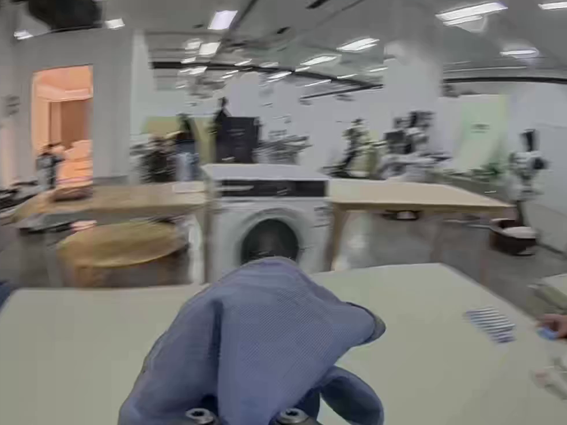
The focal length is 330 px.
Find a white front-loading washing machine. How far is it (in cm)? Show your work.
Position in the image: (265, 208)
Edge pixels: (209, 222), (331, 217)
Apparent span = sqrt((331 - 209)**2 + (222 - 217)**2) = 122 px
Real span ~ 62.5 cm
Distance from the camera = focal length * real span / apparent span = 330 * 62.5 / 122 = 169.1 cm
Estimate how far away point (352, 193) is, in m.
1.83
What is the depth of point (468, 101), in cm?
425.0
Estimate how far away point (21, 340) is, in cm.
70.0
